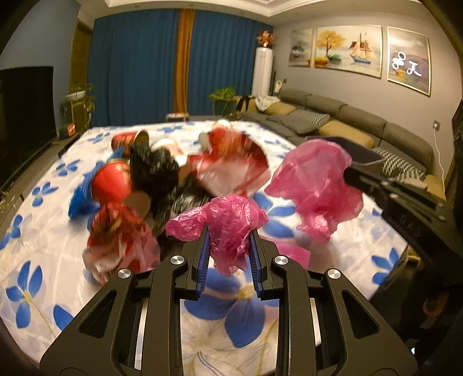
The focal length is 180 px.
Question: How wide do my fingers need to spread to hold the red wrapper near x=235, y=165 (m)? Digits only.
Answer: 0.085

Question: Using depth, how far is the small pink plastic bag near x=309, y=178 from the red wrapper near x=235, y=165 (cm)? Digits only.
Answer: 9.4

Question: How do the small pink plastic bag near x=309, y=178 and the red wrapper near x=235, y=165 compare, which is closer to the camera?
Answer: small pink plastic bag

